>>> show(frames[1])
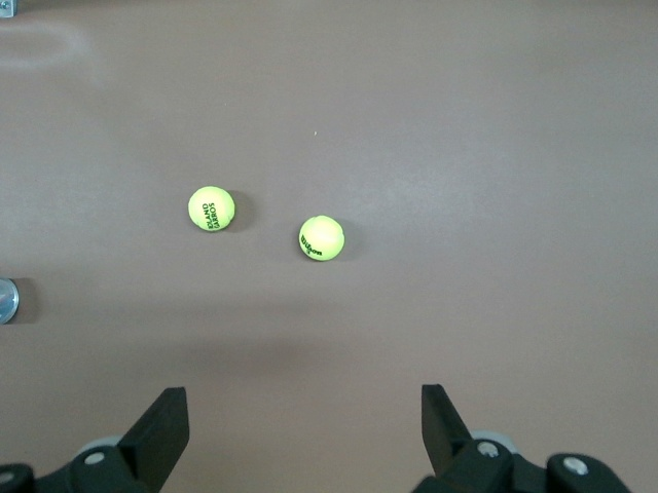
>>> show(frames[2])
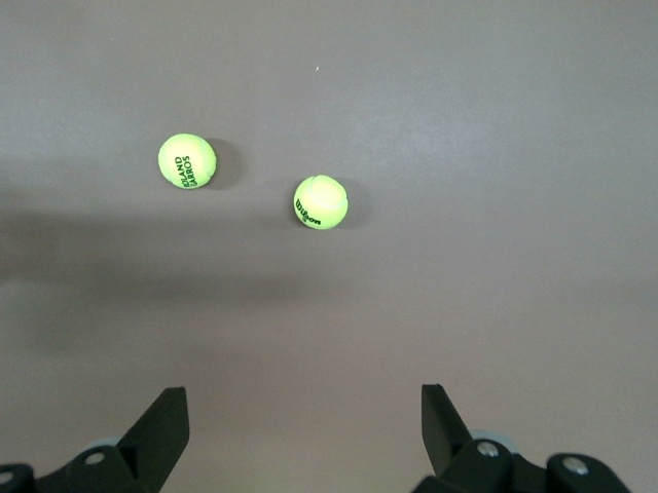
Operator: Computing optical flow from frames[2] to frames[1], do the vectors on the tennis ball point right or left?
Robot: left
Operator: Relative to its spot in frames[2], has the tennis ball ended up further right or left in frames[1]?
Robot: left
